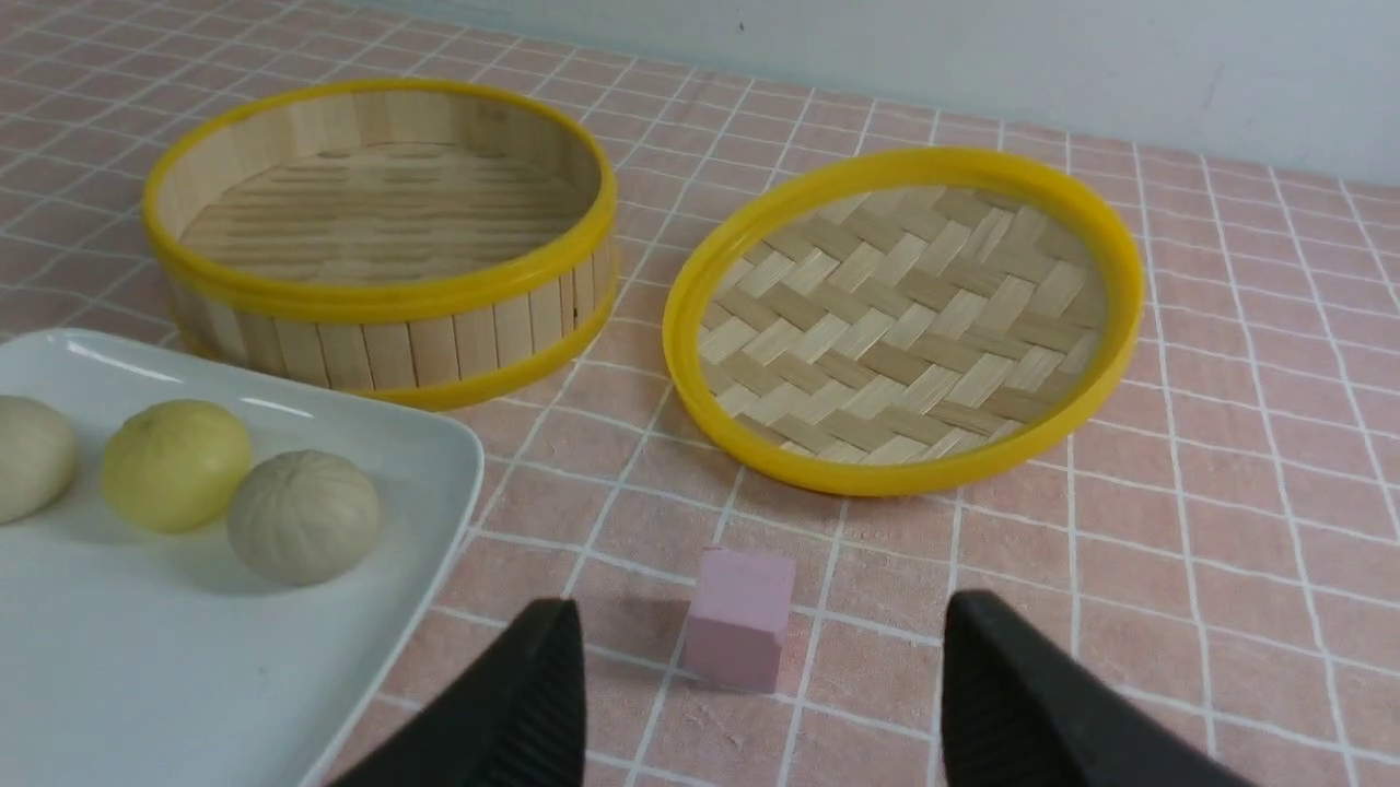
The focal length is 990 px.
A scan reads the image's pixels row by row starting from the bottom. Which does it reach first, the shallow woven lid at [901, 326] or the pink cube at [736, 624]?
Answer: the pink cube
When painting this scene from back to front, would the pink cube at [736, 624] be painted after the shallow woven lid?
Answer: yes
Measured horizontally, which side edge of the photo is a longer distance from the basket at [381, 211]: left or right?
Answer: right
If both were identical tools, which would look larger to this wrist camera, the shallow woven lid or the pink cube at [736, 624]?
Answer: the pink cube
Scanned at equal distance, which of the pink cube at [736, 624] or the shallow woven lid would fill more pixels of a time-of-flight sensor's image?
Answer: the shallow woven lid
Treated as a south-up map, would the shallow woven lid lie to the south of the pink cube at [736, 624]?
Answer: yes
